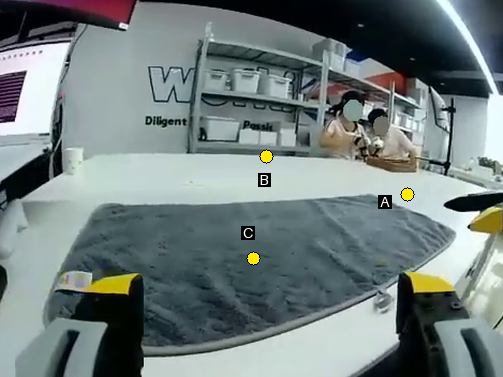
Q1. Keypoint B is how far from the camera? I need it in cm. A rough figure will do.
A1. around 128 cm

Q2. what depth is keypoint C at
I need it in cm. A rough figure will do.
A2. around 29 cm

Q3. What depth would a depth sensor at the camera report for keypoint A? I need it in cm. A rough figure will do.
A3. around 67 cm

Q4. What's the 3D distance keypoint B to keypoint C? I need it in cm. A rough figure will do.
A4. around 103 cm

